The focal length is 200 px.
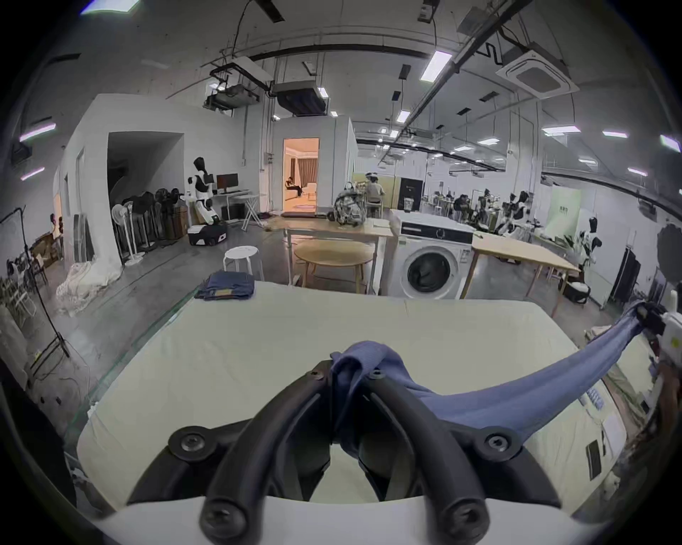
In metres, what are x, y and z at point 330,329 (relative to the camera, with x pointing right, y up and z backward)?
(-0.038, -0.212, -0.733)

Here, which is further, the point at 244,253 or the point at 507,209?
the point at 507,209

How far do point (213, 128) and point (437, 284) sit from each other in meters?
5.944

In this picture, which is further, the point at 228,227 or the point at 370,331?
the point at 228,227

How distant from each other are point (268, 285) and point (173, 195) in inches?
152.14

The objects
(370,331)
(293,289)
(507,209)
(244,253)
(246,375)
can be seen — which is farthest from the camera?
(507,209)

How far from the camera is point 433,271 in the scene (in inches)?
58.17

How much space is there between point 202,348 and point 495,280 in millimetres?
3704

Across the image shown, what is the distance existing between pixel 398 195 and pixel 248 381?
8.007 metres

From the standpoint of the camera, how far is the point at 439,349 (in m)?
0.655

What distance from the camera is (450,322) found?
2.628 ft

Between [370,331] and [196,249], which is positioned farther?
[196,249]

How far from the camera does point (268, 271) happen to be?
2439 mm

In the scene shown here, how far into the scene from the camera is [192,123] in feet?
9.641

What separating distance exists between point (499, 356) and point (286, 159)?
23.425 ft

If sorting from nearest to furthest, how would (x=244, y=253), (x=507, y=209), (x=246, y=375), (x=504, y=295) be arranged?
(x=246, y=375) → (x=244, y=253) → (x=504, y=295) → (x=507, y=209)

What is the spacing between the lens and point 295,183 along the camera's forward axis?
6.307m

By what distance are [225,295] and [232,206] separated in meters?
4.758

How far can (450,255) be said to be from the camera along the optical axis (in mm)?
1370

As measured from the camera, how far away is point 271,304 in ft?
2.718

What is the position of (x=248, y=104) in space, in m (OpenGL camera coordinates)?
(-2.616, 4.760, -4.000)

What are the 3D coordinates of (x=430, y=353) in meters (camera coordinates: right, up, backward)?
(0.317, -0.287, -0.640)

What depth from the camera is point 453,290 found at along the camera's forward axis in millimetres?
1493
